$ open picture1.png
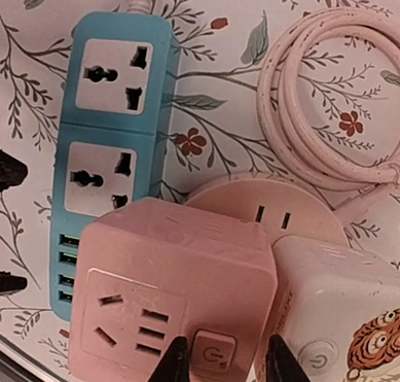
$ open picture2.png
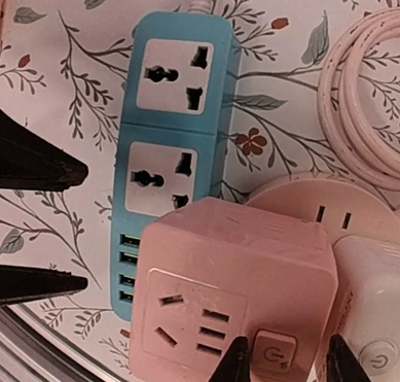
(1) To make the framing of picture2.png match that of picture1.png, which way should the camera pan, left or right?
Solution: right
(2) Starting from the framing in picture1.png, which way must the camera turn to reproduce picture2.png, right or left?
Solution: left
